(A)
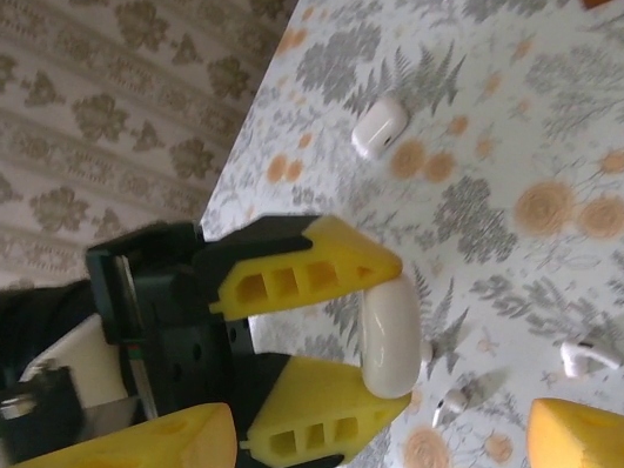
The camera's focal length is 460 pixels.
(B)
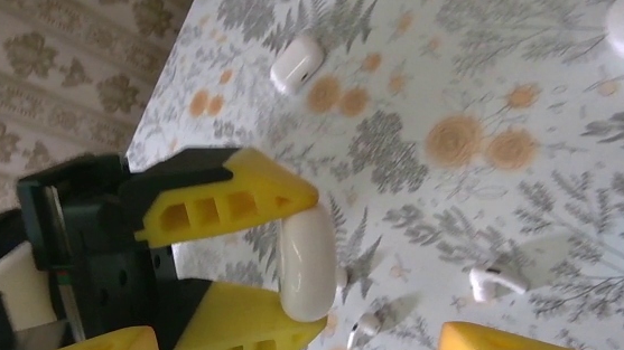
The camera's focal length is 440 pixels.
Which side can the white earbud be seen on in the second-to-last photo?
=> right
